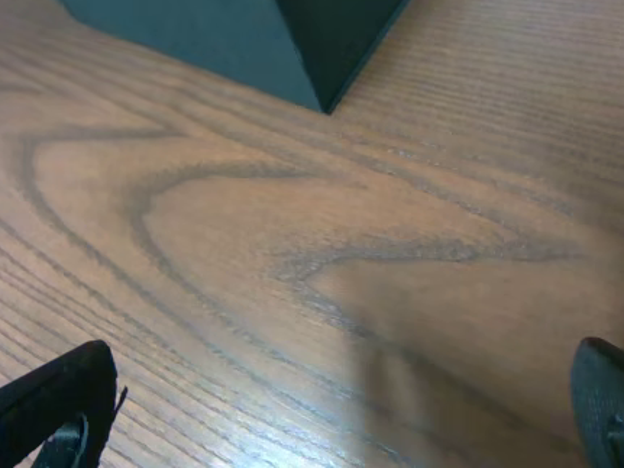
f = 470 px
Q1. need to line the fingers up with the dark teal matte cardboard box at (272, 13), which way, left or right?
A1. left

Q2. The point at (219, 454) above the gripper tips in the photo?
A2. no

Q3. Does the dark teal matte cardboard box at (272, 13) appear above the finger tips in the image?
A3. yes

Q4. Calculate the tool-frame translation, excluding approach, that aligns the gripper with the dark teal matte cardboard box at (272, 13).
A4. 0.026m left and 0.063m up

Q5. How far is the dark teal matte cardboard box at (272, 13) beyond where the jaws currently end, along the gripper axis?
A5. 0.123m

